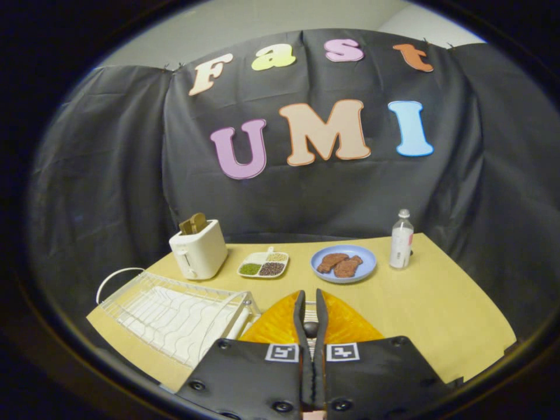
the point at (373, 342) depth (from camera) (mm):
58
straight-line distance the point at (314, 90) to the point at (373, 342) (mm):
936
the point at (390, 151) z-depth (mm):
656
